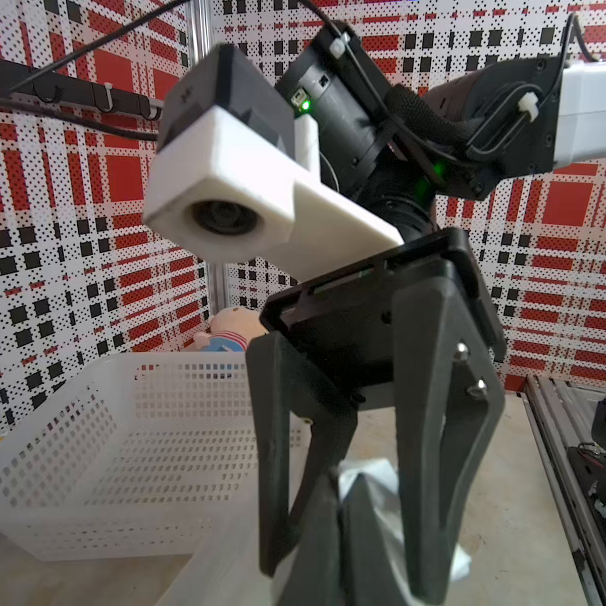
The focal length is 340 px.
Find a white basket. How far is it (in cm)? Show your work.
Pixel: (116, 474)
Endpoints: (94, 362), (104, 557)
Apparent size = sqrt((104 - 94)^2 + (557 - 362)^2) = 195 px
Actual size ≈ 23.9 cm
Distance from the camera = focal length * actual size / apparent size = 340 * 23.9 / 195 = 41.7 cm
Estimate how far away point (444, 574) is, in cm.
8.7
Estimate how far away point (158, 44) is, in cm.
61.5
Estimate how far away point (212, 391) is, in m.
0.530
